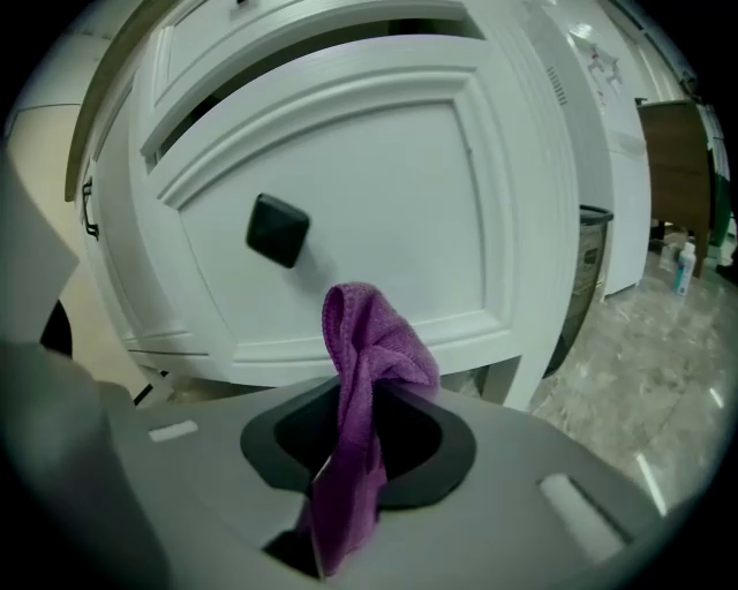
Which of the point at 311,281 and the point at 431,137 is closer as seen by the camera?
the point at 431,137

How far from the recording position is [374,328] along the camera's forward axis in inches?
3.97

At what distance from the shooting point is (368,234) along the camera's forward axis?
0.091m

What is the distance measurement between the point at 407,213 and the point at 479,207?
4.1 centimetres

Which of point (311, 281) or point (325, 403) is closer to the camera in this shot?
point (325, 403)

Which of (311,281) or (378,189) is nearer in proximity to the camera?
(378,189)

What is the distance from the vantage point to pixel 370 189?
0.081 meters

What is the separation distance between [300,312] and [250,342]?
0.062 m

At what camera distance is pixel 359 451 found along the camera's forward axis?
0.265 ft

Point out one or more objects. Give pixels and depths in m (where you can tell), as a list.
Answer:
- dark bin [588,265]
- knob [277,228]: 0.077 m
- cloth [369,357]: 0.095 m

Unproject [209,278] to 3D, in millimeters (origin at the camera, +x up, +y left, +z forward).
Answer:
(10, 119, 107)

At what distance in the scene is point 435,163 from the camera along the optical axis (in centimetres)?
7.4

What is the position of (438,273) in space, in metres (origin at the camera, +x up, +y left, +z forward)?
(0.010, -0.042, 0.096)

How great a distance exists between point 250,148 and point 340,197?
0.060 meters

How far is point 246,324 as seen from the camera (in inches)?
4.74

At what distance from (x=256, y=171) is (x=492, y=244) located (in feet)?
0.464

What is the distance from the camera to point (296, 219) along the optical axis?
76 millimetres

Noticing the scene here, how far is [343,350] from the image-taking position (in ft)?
0.310
